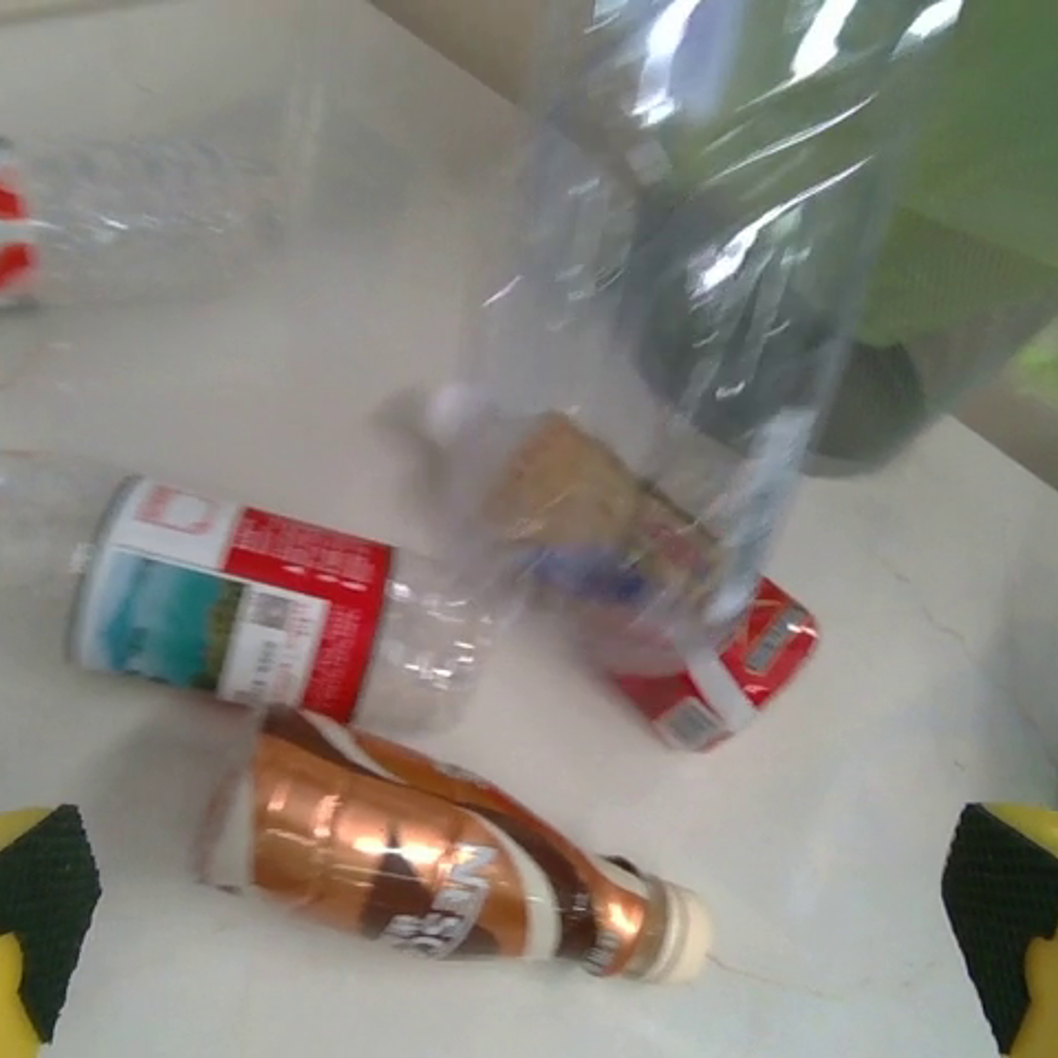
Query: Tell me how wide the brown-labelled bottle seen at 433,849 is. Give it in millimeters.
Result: I'd estimate 50 millimeters.
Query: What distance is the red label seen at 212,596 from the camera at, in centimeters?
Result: Close to 26.7 centimeters.
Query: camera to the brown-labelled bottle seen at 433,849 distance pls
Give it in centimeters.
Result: 23.9 centimeters.
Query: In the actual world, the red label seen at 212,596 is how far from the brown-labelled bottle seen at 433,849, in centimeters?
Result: Best guess: 10.2 centimeters.
